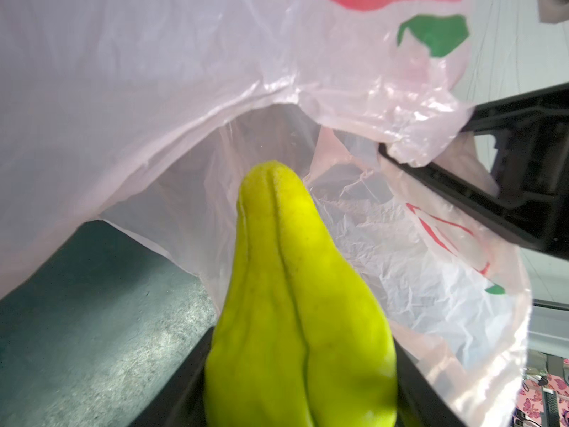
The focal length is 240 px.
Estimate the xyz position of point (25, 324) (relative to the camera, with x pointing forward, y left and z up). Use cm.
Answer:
(16.8, 17.4, -7.0)

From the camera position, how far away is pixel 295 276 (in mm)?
68

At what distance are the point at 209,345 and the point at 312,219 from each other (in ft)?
0.148

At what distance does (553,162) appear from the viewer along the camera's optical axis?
0.092 m

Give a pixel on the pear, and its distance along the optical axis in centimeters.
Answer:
(297, 295), 6.6 centimeters

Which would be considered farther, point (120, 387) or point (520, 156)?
point (120, 387)

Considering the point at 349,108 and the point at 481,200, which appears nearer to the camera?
the point at 349,108

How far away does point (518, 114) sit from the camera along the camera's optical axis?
9.8 cm

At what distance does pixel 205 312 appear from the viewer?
0.256 metres

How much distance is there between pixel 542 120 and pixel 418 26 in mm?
81

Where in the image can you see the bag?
(139, 92)

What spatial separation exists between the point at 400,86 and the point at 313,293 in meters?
0.059

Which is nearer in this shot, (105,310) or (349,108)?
(349,108)

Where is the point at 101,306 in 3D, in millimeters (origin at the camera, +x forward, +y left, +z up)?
(197, 145, -69)

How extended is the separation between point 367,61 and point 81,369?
0.852 ft

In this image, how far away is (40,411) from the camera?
0.562 feet

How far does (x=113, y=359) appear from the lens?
20.0 centimetres

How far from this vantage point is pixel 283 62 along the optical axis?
2.34 inches

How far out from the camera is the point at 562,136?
9.1cm
